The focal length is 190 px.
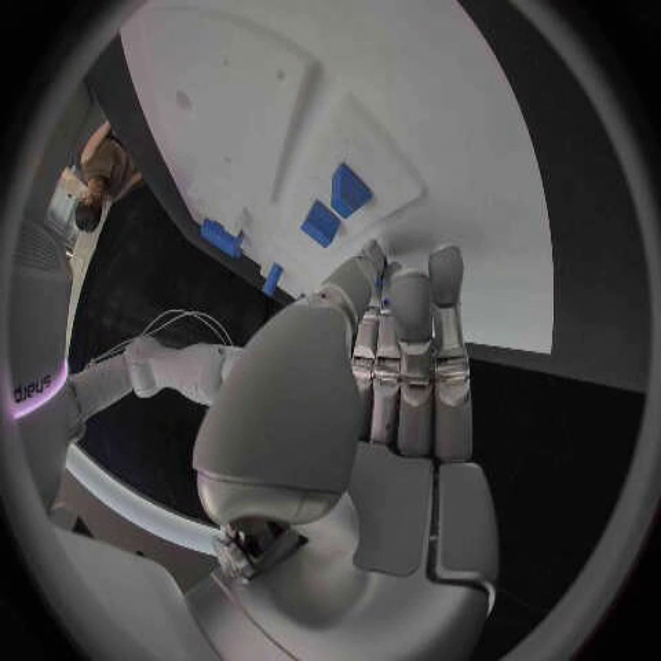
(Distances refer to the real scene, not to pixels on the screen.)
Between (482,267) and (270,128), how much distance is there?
13.8cm

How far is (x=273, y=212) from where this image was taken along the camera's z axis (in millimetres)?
156

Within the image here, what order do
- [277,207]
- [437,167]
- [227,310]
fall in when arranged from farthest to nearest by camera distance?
1. [227,310]
2. [277,207]
3. [437,167]

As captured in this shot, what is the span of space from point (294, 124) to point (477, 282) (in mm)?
136

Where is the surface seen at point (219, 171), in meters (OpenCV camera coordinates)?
(-0.094, -0.105, 0.118)

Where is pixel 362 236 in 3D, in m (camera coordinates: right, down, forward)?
(0.022, -0.056, 0.131)

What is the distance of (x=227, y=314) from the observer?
0.91 m

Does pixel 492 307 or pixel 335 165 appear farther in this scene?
pixel 492 307

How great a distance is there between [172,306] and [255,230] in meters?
0.89

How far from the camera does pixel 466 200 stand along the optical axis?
68mm

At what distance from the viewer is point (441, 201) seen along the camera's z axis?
77mm

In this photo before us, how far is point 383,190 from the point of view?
0.267ft

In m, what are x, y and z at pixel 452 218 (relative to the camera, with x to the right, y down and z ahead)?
(0.062, -0.047, 0.080)

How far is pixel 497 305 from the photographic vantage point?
0.11 m

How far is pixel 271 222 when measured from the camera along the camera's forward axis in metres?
0.17

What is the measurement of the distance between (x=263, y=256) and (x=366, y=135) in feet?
0.80

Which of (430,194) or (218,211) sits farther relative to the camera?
(218,211)

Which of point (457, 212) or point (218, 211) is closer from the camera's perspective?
point (457, 212)

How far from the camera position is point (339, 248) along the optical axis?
159 mm

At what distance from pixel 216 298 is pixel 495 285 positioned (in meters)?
1.06

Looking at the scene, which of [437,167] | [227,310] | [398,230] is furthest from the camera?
[227,310]

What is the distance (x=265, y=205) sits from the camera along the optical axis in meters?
0.15

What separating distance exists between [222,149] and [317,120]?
7.7 centimetres
